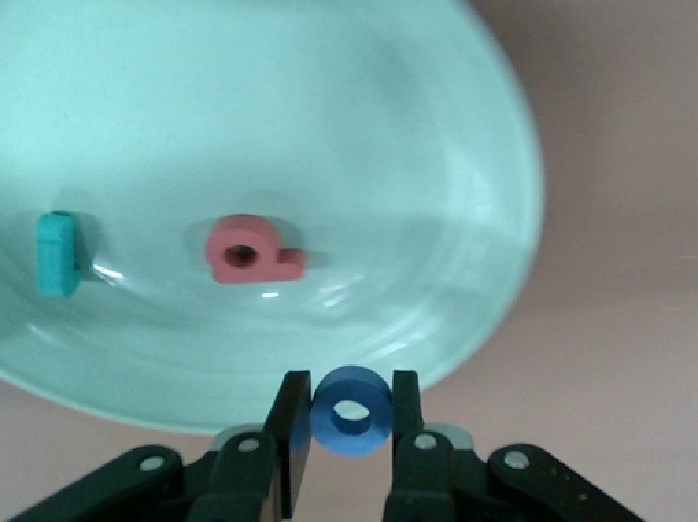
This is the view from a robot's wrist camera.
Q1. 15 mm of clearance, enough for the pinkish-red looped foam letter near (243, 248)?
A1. nope

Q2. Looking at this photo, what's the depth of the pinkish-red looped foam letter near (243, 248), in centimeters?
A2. 18 cm

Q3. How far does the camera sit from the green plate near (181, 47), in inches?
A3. 6 in

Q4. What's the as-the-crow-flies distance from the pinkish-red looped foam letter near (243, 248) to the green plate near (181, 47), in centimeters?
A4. 7 cm

